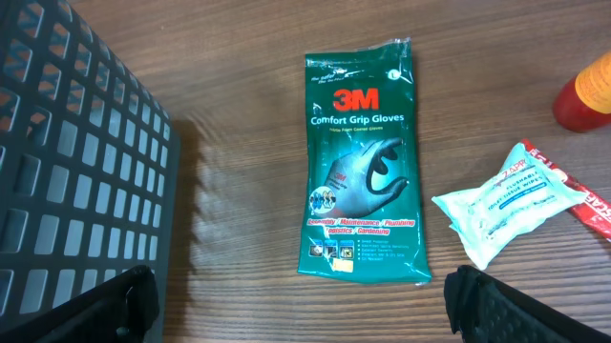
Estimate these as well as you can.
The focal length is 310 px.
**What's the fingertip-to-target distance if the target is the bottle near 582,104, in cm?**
36.6

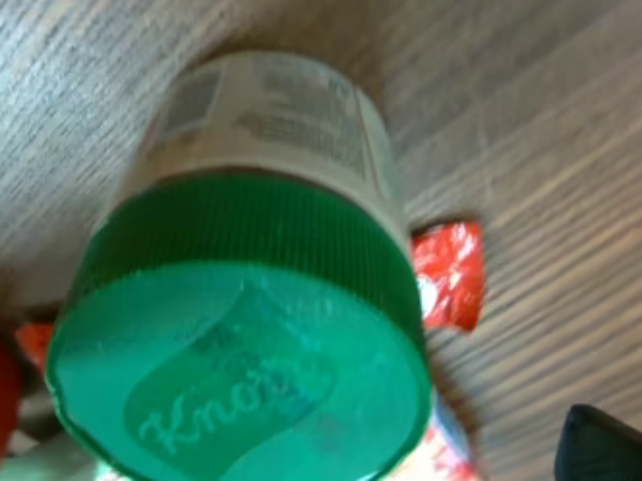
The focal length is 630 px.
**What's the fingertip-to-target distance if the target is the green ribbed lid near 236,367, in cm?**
1.0

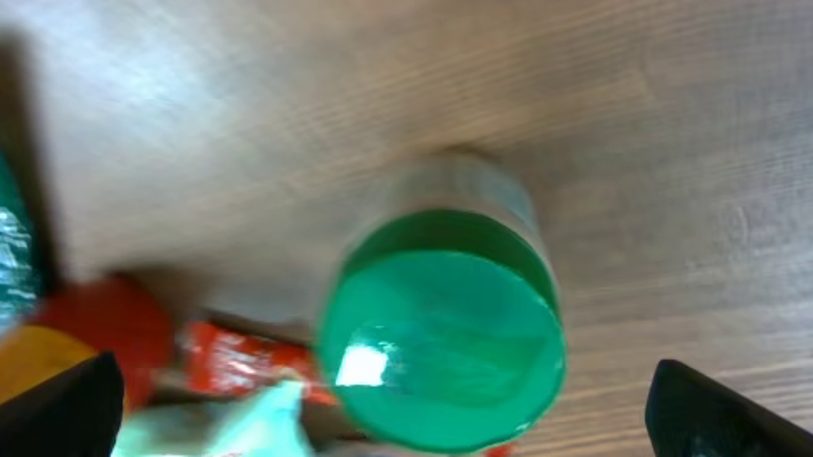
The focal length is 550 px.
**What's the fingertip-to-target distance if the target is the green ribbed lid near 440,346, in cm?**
4.9

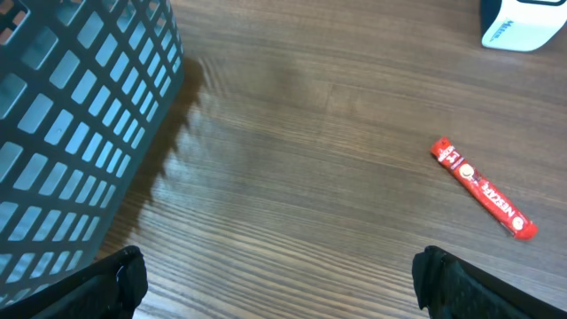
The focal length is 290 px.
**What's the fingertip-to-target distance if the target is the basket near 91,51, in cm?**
22.5

